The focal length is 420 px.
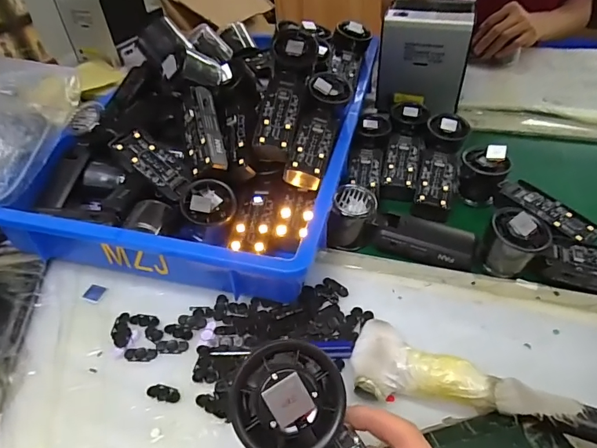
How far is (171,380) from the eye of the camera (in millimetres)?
363

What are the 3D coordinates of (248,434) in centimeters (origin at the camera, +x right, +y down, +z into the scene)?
(-2.4, 10.2, 20.6)

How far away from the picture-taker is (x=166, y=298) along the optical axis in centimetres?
43.1

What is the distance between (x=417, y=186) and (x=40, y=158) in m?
0.43

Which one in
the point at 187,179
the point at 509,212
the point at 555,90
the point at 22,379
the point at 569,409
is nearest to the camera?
the point at 569,409

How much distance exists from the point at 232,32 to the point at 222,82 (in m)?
0.18

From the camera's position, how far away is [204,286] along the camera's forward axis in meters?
0.44

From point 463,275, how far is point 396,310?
3.42 inches

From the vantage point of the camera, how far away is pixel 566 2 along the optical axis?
3.019 ft

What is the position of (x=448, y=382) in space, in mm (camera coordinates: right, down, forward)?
(110, 116, 310)

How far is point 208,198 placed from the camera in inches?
17.93

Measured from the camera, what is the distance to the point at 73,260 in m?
0.48

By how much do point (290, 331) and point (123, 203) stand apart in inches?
9.18

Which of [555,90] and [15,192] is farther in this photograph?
[555,90]

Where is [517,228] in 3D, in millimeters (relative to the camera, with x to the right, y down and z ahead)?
(215, 4, 416)

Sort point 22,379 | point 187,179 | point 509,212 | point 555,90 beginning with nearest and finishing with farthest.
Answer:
point 22,379, point 509,212, point 187,179, point 555,90

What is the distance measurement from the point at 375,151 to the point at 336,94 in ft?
0.32

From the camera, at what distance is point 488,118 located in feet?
2.20

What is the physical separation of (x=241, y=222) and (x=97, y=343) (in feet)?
0.59

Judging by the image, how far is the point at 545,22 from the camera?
941 millimetres

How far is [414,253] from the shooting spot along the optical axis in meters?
0.45

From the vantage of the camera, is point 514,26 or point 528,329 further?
point 514,26

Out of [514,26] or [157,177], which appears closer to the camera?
[157,177]
